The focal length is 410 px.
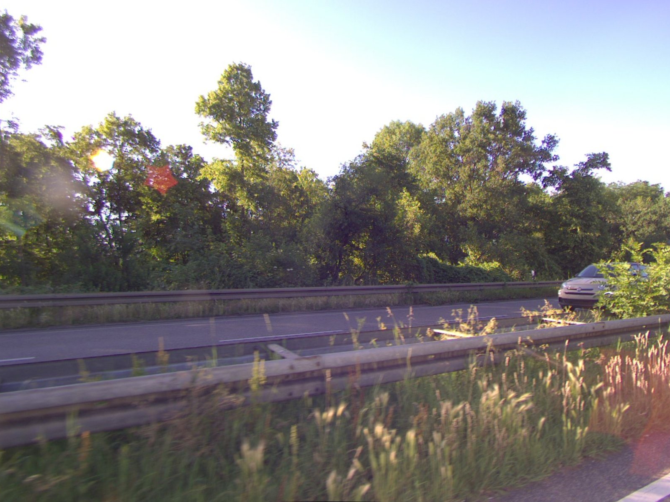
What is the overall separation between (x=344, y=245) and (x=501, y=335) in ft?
51.5

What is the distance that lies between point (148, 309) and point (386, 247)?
12.1 meters

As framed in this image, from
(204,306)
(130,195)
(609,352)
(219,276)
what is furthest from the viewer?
(130,195)

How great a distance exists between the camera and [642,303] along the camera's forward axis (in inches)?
246

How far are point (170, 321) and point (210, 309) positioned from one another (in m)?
1.75

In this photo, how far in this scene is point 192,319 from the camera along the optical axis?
11.1 meters

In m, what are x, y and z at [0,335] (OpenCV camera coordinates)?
(-7.01, 1.71, 8.62)

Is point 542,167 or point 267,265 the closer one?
point 267,265

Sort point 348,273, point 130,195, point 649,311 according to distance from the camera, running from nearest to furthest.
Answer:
1. point 649,311
2. point 348,273
3. point 130,195

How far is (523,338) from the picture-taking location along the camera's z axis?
441cm

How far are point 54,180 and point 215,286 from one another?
42.3 m

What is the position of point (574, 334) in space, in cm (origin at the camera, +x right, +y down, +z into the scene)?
(292, 98, 502)

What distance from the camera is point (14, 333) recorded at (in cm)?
899

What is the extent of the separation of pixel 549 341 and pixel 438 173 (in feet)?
124

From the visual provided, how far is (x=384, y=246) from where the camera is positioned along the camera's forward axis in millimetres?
20952

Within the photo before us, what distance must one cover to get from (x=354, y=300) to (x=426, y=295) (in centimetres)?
335

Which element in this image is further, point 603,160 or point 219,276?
point 603,160

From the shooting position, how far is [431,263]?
23.7m

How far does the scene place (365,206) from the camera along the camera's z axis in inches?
737

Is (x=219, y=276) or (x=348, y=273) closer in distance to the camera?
(x=219, y=276)

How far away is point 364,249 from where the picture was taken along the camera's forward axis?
18.7 metres

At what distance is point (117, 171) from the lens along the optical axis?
43.9 metres

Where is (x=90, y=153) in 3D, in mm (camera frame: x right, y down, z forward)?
(-26141, -10028, 44162)
